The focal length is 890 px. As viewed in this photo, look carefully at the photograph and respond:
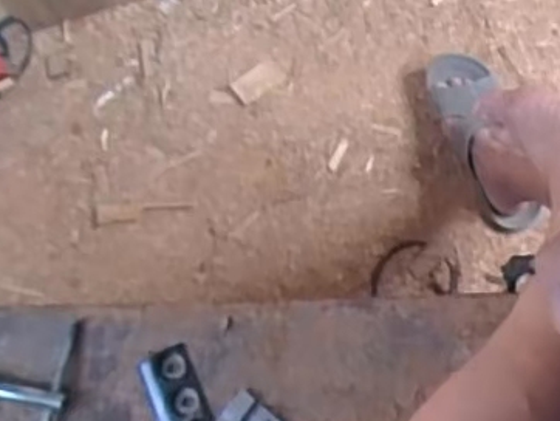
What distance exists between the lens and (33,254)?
140.3cm

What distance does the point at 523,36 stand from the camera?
52.10 inches

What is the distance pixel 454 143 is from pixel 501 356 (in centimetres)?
76.2

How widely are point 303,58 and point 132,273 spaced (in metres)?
0.411

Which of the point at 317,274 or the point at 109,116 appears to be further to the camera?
the point at 109,116

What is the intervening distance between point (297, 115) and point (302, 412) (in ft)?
2.636

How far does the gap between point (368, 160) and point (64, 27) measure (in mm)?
576

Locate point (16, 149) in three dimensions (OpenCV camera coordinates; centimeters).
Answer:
(-40.5, -10.1, 148.1)

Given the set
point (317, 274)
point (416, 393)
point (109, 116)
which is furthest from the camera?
point (109, 116)

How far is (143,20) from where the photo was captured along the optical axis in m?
1.500

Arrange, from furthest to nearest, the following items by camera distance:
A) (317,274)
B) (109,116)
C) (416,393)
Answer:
(109,116)
(317,274)
(416,393)

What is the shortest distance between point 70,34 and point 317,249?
0.574 metres

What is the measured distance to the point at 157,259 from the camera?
1.380 m

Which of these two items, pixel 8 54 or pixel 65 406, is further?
pixel 8 54

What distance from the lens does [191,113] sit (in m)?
1.421

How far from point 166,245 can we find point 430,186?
0.402 meters

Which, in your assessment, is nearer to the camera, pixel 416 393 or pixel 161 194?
pixel 416 393

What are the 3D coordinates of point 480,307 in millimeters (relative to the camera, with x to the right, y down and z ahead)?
(137, 67, 607)

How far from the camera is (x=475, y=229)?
1.252 metres

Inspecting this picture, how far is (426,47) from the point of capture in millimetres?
1344

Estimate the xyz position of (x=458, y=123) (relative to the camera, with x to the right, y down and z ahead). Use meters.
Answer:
(0.251, -0.122, 1.232)

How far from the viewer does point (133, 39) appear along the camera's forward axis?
149.4 cm

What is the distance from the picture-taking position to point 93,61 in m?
1.509
